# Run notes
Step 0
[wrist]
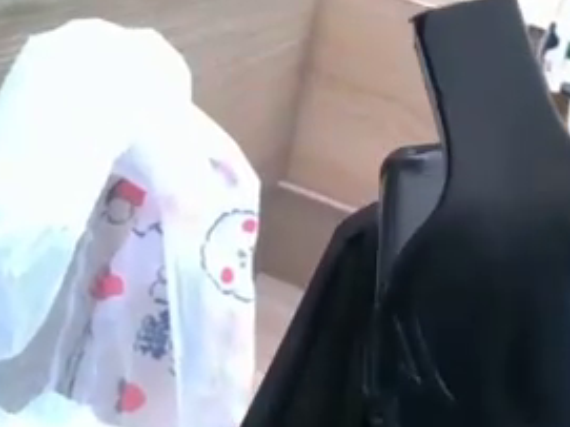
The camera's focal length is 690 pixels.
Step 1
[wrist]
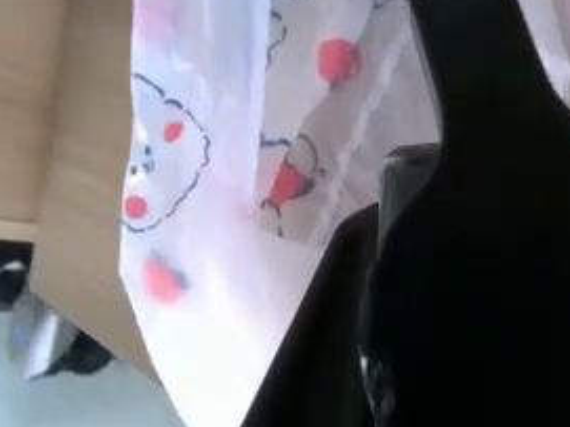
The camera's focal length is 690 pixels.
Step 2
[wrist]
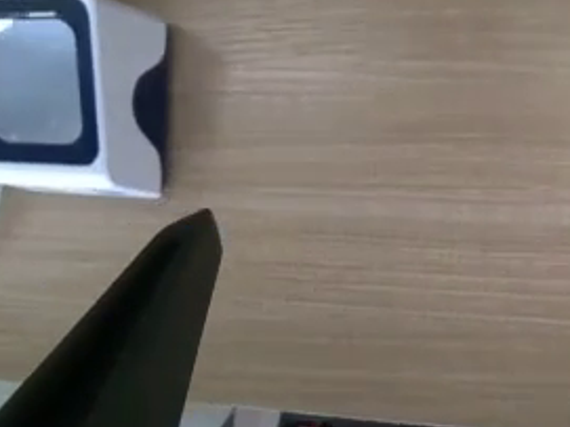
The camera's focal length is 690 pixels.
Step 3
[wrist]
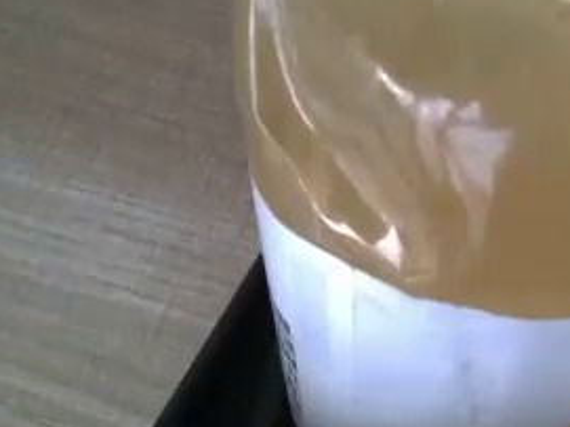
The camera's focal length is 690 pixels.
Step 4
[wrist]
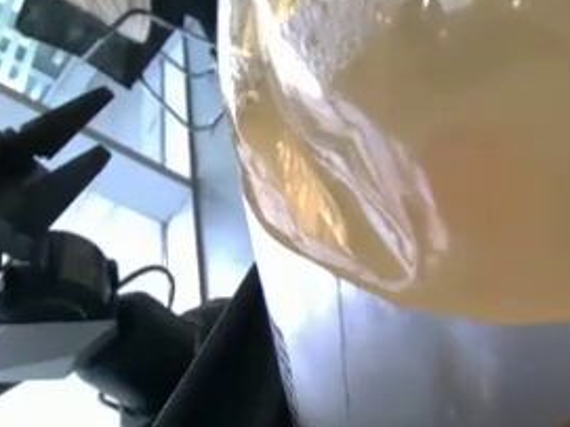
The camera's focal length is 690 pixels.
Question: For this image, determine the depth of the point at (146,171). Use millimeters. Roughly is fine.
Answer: 2982

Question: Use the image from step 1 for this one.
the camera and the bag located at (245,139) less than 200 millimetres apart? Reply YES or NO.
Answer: NO

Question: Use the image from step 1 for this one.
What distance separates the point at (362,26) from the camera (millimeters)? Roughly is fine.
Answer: 395

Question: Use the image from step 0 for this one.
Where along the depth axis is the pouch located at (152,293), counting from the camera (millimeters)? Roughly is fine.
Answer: 562

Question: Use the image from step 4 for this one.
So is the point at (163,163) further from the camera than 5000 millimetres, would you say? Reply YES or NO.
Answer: NO

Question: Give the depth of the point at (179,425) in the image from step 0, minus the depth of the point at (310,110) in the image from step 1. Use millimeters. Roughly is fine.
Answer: 161

